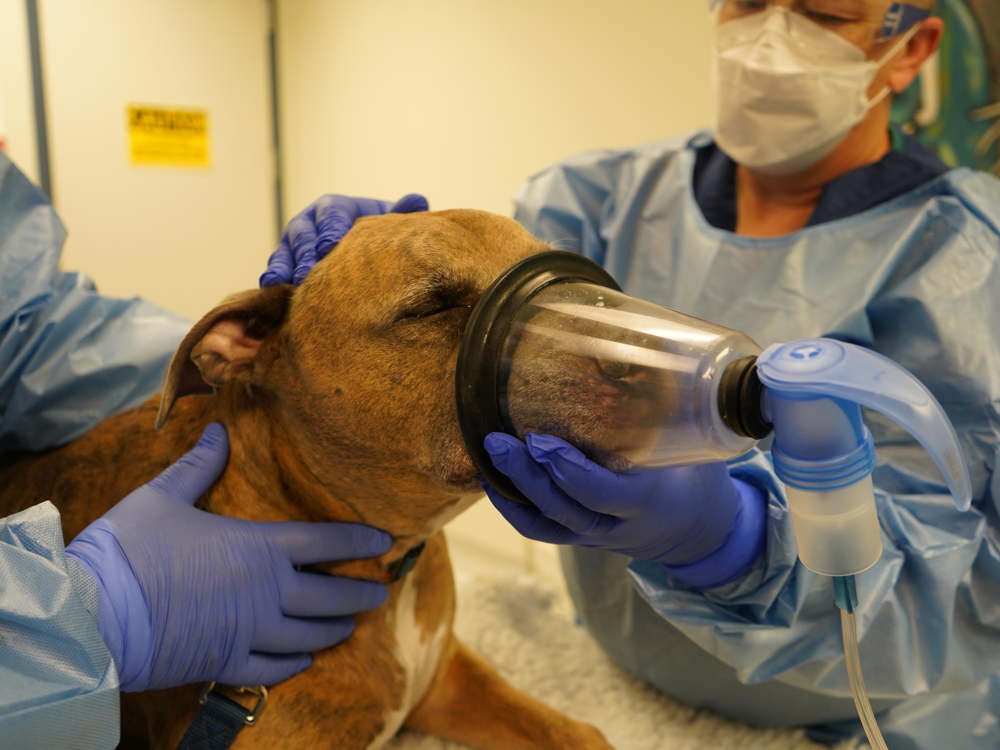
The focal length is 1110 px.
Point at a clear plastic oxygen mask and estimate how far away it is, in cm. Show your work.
Position in the image: (602, 371)
Edge pixels: (467, 335), (767, 425)
Apparent size = √((767 − 467)² + (425 − 335)²) = 313 px
Actual size ≈ 15.6 cm
Depth = focal length × actual size / apparent size = 1110 × 15.6 / 313 = 55.3 cm
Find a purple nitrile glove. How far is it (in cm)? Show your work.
Position in the image: (216, 582)
Edge pixels: (66, 552), (381, 603)
Apparent size = √((381 − 66)² + (603 − 552)²) = 319 px
Actual size ≈ 18.8 cm
Depth = focal length × actual size / apparent size = 1110 × 18.8 / 319 = 65.4 cm
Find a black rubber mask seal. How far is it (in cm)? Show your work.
Position in the image: (491, 348)
Edge pixels: (469, 454), (547, 250)
Apparent size = √((547 − 469)² + (454 − 250)²) = 218 px
Actual size ≈ 11.2 cm
Depth = focal length × actual size / apparent size = 1110 × 11.2 / 218 = 57.0 cm
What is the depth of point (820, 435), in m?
0.50
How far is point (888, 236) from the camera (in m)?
0.84
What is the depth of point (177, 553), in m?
0.65
